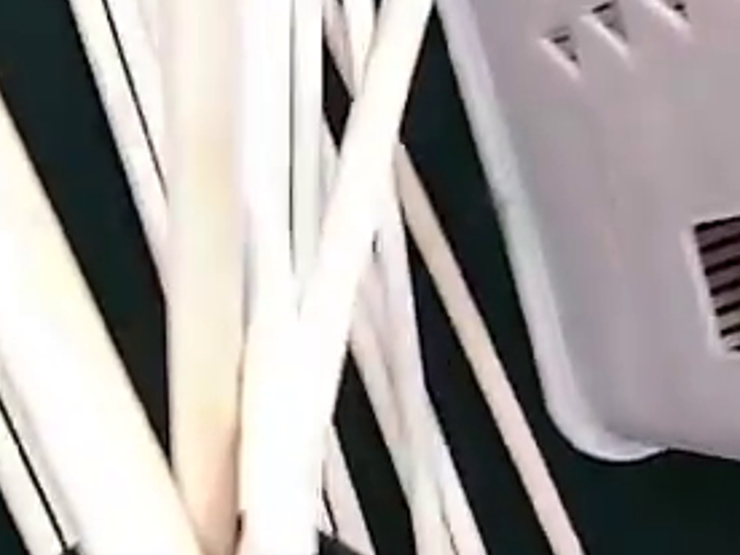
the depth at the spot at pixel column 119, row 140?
220 mm, roughly.
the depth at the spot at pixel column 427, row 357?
242 mm, roughly.
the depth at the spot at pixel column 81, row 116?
220 mm, roughly.
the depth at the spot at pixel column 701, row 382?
210 mm, roughly.
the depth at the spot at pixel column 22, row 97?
217 mm, roughly.
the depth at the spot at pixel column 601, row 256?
227 mm, roughly.
